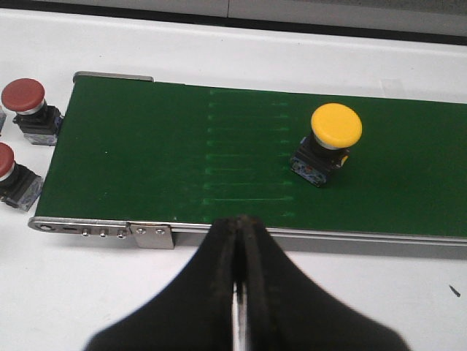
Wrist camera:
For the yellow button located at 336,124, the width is 0.037 metres.
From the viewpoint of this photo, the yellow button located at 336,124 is 0.273 metres away.
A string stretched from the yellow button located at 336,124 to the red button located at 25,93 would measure 0.284 metres.
